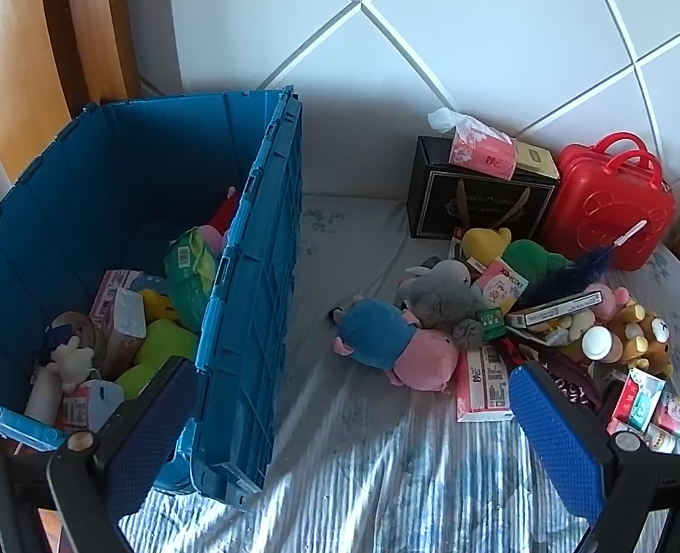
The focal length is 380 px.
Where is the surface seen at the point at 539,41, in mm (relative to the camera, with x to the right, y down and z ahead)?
(374, -434, 534)

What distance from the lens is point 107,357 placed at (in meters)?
0.47

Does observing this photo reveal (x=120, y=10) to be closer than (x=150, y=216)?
Yes

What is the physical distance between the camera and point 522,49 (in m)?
0.55

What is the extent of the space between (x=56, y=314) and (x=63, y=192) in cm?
19.8

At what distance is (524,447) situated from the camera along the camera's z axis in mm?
504

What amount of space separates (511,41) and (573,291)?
47.8 cm

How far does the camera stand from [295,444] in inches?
20.37

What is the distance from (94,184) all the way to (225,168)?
0.836ft

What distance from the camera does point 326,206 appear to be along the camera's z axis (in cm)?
83.0

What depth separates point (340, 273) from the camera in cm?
70.7

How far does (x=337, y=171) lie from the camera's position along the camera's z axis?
0.80 m

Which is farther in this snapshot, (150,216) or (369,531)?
(150,216)

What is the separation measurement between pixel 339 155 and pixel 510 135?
0.37m

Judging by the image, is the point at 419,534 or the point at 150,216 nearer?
the point at 419,534

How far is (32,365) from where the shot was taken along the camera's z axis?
0.39 meters

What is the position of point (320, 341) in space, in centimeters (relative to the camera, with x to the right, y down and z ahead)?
(-3.2, 10.7, 61.6)

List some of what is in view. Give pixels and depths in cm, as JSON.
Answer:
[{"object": "blue crate", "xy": [118, 218], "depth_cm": 66.4}]
